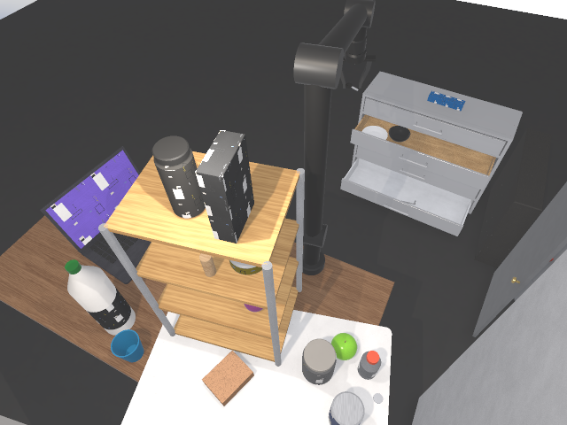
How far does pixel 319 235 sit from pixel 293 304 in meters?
0.226

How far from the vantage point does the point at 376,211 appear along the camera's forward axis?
8.153 feet

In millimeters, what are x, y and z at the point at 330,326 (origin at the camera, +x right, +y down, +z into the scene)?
(134, 321, 1105)

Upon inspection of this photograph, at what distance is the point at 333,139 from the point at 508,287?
159.6cm

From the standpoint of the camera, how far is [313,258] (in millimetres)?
1158

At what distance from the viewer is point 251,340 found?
107.5 centimetres

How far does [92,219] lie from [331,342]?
0.848 metres

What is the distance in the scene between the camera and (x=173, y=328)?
1081 millimetres

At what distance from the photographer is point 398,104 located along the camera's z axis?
2.177 m

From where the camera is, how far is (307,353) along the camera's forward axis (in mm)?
945

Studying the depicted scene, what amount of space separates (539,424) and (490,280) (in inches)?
65.36

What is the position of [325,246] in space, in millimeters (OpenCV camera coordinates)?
(250, 203, 2330)

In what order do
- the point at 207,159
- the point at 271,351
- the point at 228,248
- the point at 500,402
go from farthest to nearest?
the point at 271,351
the point at 500,402
the point at 228,248
the point at 207,159

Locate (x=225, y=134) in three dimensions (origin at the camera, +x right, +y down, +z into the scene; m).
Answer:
(-0.089, -0.120, 0.599)

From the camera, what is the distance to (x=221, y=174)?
54.6 cm

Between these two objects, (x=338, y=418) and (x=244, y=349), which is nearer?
(x=338, y=418)

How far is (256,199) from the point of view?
73.6cm

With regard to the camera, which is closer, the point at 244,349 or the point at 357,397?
the point at 357,397

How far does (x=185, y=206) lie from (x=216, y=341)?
538mm

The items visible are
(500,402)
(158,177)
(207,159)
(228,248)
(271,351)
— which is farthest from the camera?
(271,351)

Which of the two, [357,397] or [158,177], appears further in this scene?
[357,397]

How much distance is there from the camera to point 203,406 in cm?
98.5

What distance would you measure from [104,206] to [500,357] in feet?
4.049
